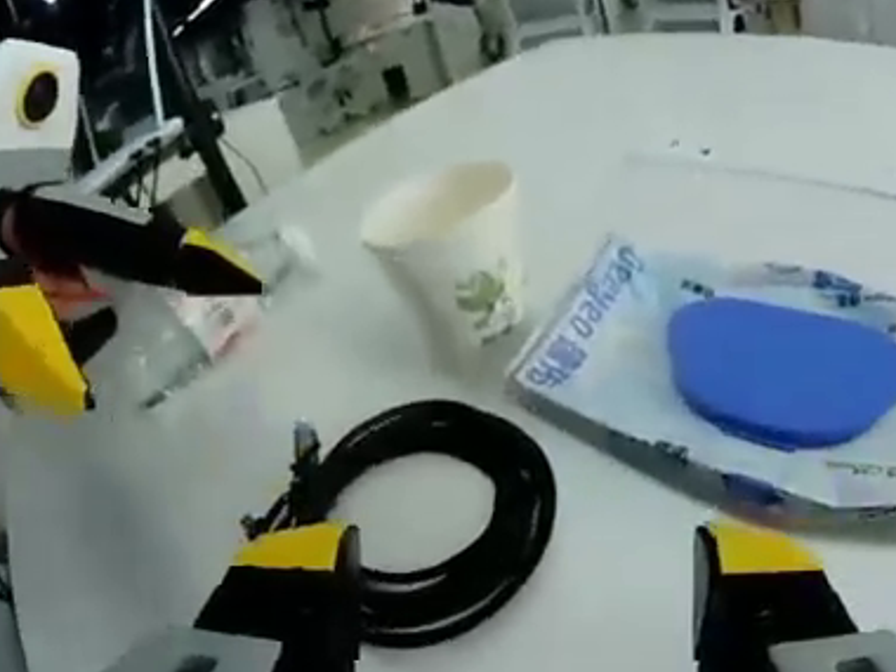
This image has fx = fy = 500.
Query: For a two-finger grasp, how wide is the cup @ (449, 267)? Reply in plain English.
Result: It measures about 5.8 cm.
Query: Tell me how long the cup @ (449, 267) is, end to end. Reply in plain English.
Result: Probably 8.7 cm.
